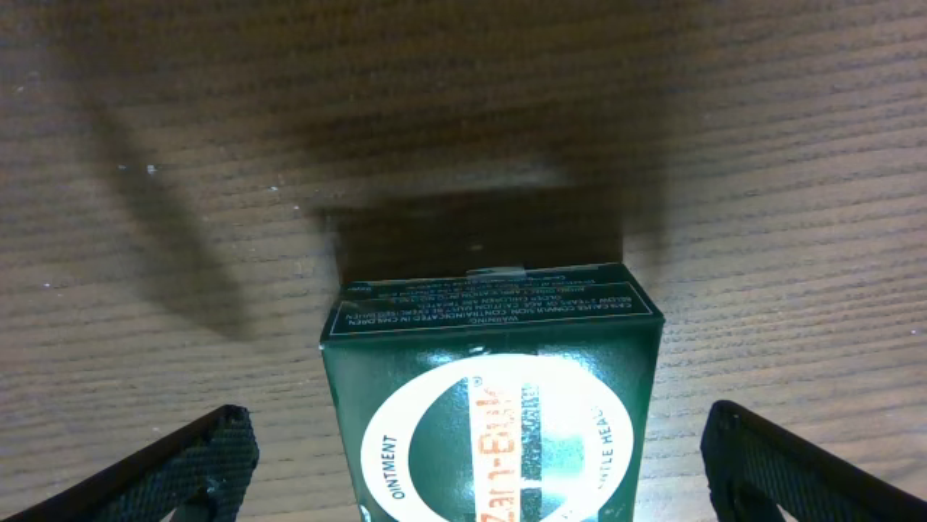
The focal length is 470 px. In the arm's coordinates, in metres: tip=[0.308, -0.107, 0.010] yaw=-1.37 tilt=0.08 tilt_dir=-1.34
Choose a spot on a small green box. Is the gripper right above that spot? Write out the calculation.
Small green box: at (490, 364)
Spot straight below the gripper: (462, 428)
Gap right in the picture: about 0.005 m
Gap up in the picture: about 0.018 m
Picture right, in the arm's axes = (cos(yaw), sin(yaw)) = (cos(-1.37), sin(-1.37)) = (0.199, -0.980)
Picture up, in the arm's axes = (-sin(yaw), cos(yaw)) = (0.980, 0.199)
Move = gap right * picture right + gap up * picture up = 0.005 * (0.199, -0.980) + 0.018 * (0.980, 0.199) = (0.019, -0.001) m
New position = tip + move = (0.308, -0.107) + (0.019, -0.001) = (0.327, -0.108) m
Distance to move = sqrt(0.019^2 + (-0.001)^2) = 0.019 m
Lined up (within 0.02 m)? 0.019 < 0.02, so yes
